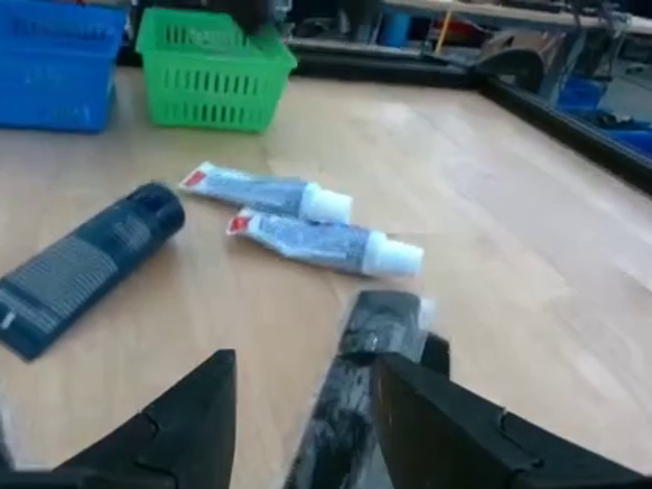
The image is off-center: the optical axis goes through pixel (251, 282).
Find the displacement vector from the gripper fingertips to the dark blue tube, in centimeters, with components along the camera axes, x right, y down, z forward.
[-8.7, -2.3, 10.3]
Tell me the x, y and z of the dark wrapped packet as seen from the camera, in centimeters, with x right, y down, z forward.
[3.6, 4.6, 18.7]
